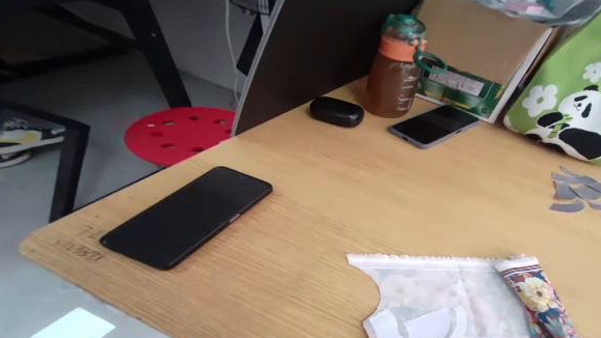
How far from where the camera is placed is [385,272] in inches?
12.11

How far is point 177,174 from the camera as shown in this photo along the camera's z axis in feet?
1.470

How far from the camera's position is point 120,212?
1.302ft

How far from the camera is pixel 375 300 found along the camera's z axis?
0.280 metres

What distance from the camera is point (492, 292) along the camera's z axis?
0.903 feet

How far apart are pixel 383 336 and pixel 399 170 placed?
293 millimetres

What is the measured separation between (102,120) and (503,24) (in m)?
1.849

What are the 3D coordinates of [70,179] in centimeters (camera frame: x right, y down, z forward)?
(-66.6, 7.2, 121.3)

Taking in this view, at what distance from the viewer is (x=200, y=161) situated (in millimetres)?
465

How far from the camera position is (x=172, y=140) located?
0.998 metres

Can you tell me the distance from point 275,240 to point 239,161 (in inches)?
6.37

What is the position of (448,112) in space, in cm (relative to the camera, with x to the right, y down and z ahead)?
(28.2, -14.4, 63.6)

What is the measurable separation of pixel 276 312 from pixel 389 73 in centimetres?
46.8

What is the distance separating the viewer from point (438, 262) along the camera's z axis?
31.2cm

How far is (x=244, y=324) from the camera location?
0.272m

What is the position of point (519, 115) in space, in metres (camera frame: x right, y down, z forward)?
(0.351, -0.121, 0.511)

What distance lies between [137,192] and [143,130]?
64.0cm
